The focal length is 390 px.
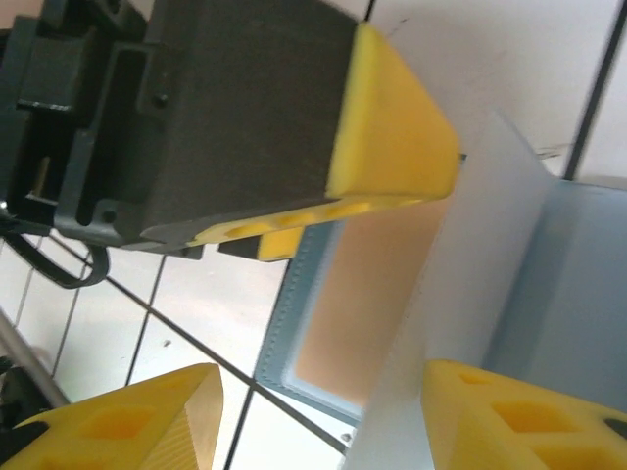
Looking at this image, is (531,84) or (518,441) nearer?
(518,441)

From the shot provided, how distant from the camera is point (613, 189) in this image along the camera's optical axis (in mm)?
118

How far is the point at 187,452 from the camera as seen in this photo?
72mm

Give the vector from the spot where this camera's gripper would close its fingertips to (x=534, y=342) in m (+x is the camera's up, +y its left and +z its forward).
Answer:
(0.002, -0.068, 0.029)

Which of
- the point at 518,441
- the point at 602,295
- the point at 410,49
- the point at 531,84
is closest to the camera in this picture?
the point at 518,441

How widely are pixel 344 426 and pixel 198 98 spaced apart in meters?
0.138

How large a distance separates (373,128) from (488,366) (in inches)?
3.73

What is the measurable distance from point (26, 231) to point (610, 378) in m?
0.162

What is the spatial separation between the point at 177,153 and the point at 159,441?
49 millimetres

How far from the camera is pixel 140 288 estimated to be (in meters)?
0.258

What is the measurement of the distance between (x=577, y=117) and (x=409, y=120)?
8.3 cm

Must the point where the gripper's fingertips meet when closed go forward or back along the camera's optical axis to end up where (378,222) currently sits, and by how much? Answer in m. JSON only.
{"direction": "forward", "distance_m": 0.048}

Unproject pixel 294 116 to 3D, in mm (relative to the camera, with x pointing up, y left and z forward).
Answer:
(23, 4, 72)

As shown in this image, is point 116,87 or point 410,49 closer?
point 116,87

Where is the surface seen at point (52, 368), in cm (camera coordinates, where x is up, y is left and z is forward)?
(-10.7, 21.4, 31.5)

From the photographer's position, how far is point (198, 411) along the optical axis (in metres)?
0.077

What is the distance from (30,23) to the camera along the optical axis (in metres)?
0.080

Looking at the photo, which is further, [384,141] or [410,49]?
[410,49]

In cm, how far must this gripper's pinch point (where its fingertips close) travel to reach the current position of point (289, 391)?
6.3

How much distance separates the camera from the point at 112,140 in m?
0.084

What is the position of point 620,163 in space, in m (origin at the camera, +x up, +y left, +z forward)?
(0.023, -0.095, 0.118)

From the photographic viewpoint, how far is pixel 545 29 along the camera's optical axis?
0.446 ft

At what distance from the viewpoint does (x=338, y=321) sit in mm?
143

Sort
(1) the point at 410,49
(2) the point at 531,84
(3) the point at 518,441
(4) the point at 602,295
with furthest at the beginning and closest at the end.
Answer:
(1) the point at 410,49 > (2) the point at 531,84 > (4) the point at 602,295 > (3) the point at 518,441

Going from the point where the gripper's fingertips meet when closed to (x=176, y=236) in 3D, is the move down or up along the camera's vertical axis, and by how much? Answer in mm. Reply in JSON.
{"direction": "up", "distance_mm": 35}

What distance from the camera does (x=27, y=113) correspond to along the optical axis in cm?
7.8
